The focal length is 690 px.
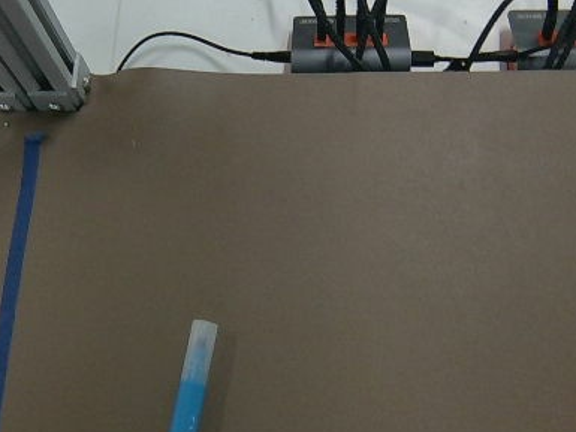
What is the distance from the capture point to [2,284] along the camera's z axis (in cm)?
41.6

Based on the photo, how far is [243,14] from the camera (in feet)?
2.00

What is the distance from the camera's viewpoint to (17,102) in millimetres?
439

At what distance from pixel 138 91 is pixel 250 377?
0.665 feet

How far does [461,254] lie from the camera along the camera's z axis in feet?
1.36

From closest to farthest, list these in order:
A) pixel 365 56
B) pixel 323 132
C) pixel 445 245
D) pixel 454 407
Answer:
1. pixel 454 407
2. pixel 445 245
3. pixel 323 132
4. pixel 365 56

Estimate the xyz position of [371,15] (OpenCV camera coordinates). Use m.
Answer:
(0.064, -0.154, 0.541)

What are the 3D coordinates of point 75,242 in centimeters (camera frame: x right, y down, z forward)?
(-13.3, 1.7, 42.4)

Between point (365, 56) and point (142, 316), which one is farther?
point (365, 56)

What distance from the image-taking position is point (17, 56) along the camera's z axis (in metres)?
0.40

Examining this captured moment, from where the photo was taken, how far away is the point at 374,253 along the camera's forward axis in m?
0.42

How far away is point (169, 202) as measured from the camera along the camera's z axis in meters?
0.43

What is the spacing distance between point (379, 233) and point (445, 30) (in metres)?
0.25

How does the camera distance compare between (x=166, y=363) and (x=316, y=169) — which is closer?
(x=166, y=363)

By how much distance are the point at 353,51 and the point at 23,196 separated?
27.1 cm

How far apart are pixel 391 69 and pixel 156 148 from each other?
20.1cm

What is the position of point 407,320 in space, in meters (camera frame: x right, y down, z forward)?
(0.069, 0.061, 0.402)

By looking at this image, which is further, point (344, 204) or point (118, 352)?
point (344, 204)

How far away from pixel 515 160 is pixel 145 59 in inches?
12.76

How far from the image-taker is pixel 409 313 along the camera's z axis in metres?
0.40

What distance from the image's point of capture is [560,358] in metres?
0.39

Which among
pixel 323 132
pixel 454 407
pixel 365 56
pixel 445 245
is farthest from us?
pixel 365 56

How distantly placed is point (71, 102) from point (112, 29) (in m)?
0.19
